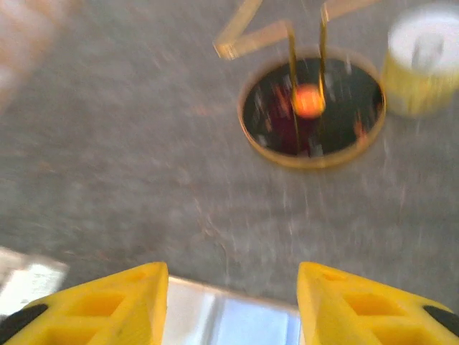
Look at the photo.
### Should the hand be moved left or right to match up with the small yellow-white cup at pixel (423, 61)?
right

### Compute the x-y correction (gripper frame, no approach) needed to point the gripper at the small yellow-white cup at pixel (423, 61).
You'd move 6.7 inches right and 2.0 inches up.

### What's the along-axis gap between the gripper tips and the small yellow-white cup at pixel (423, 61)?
Still 7.7 inches.

